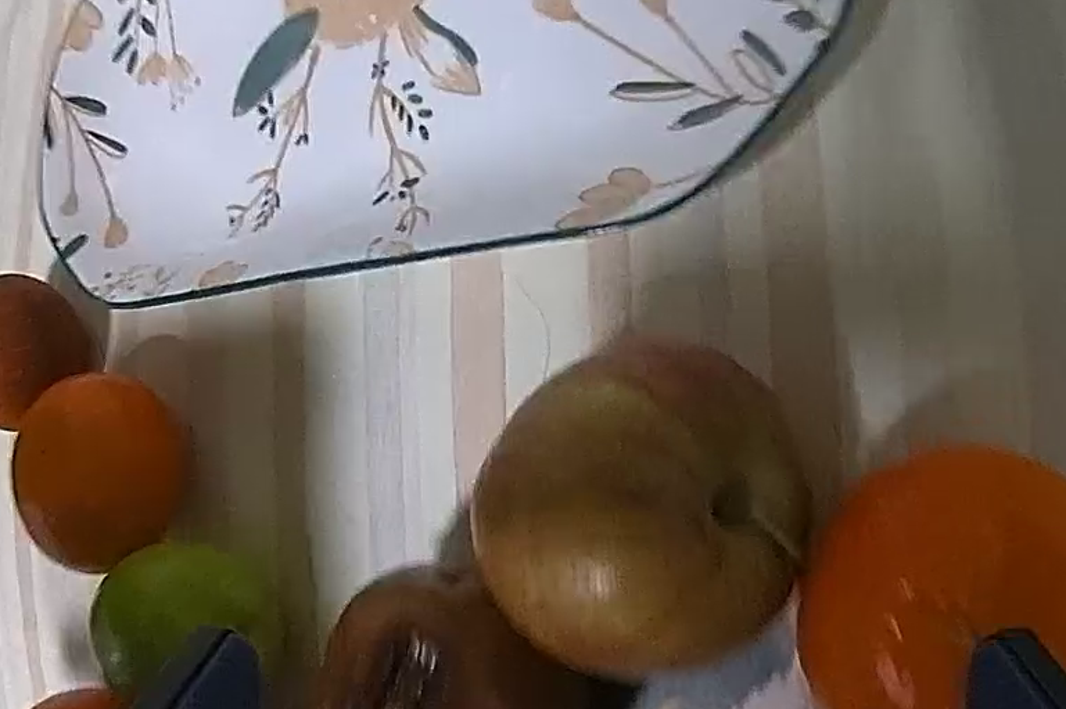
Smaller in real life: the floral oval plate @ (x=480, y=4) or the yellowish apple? The yellowish apple.
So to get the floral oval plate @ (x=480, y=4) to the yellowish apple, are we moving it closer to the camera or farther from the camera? Closer.
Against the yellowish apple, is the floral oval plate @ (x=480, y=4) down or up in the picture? Up.
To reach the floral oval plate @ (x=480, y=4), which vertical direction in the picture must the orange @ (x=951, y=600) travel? Up.
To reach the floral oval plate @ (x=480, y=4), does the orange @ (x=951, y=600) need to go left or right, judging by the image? Left.
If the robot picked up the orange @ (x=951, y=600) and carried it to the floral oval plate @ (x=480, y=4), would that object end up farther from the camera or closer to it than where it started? Farther.
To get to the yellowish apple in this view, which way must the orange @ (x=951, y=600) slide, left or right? Left.
